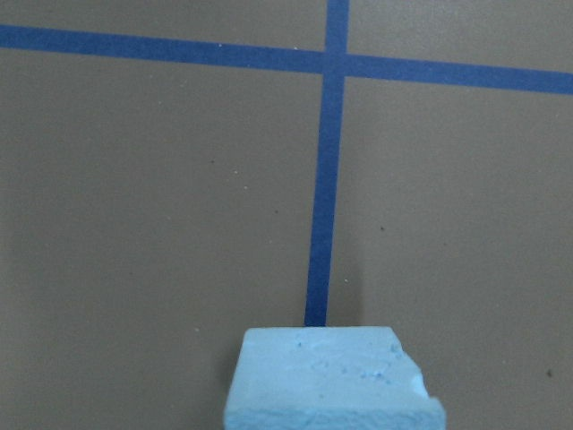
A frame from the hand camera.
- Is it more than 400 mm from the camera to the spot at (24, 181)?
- No
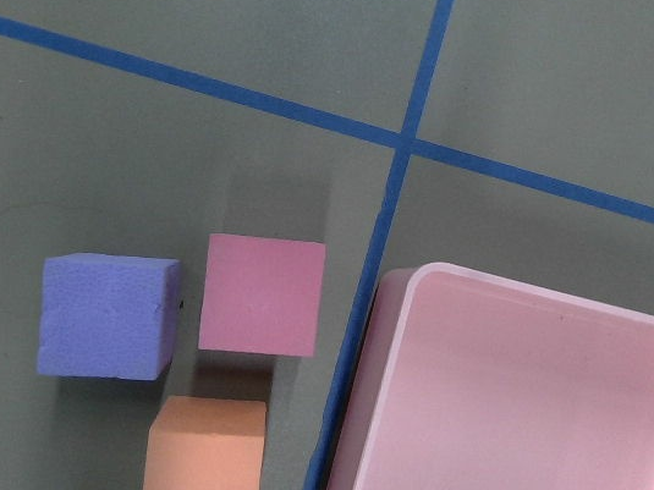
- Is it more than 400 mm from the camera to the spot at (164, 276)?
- No
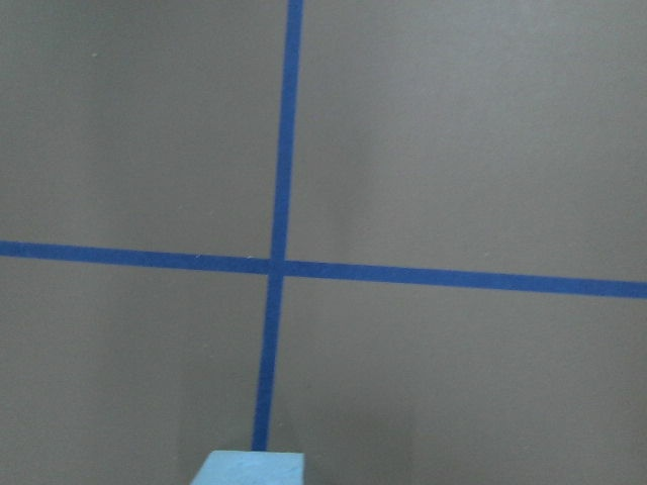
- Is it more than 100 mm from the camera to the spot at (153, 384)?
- Yes
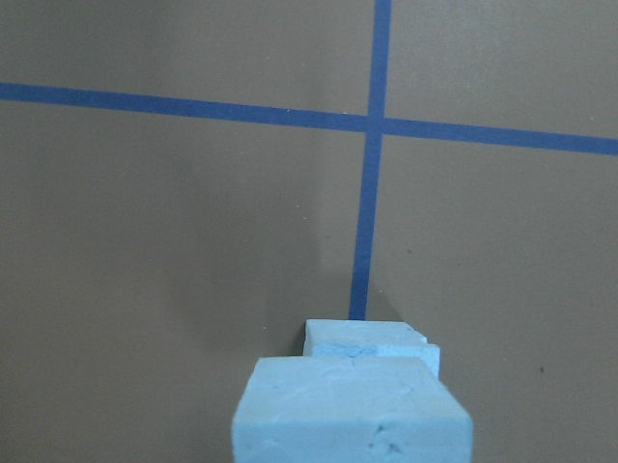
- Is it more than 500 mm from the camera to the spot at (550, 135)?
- No
